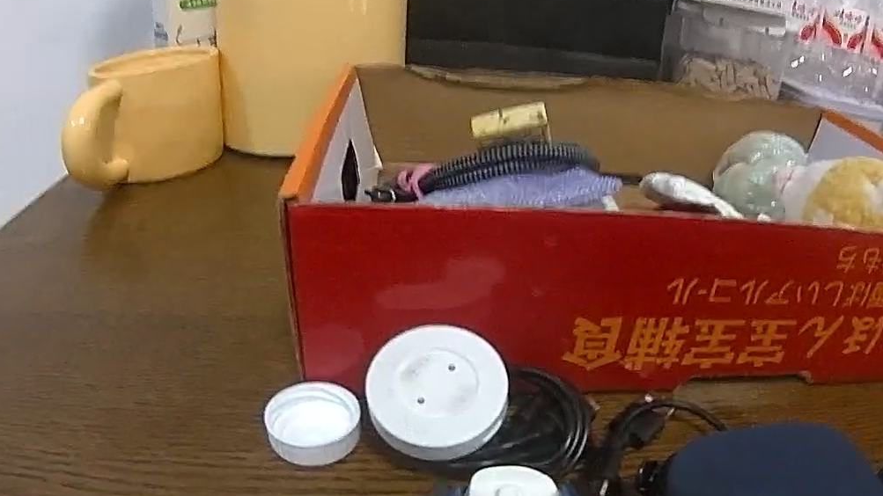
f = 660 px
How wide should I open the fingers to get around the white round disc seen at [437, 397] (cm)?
Roughly 4.1 centimeters

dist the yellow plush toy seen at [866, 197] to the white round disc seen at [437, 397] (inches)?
Roughly 7.9 inches

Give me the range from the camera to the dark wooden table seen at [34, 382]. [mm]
Roughly 208 millimeters

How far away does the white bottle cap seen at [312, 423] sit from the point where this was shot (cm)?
Roughly 19.2 centimeters

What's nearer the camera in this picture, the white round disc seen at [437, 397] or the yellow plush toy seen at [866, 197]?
The white round disc

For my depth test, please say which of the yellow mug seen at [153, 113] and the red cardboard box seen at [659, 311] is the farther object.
The yellow mug

